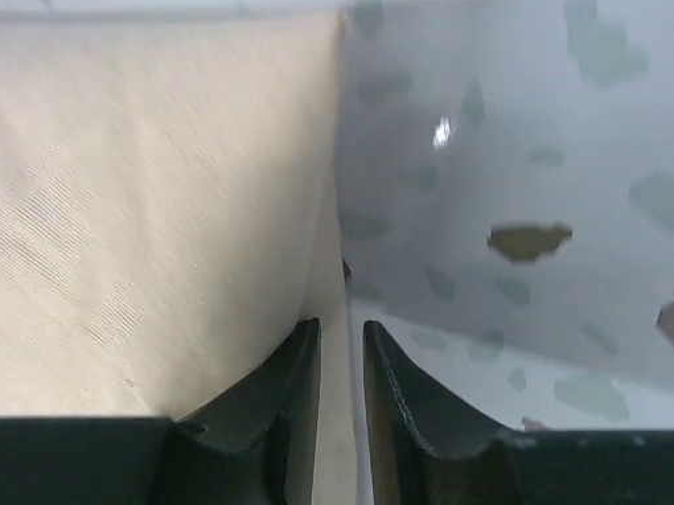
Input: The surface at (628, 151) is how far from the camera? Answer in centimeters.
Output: Its depth is about 10.5 cm.
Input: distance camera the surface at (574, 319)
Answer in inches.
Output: Around 5.1 in.
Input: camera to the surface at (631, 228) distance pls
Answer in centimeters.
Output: Roughly 11.2 cm from the viewpoint.
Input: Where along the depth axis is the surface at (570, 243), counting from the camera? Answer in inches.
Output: Close to 4.7 in.
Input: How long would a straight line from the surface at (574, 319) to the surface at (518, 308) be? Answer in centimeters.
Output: 1.4 cm or so.
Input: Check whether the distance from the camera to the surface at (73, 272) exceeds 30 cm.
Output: no
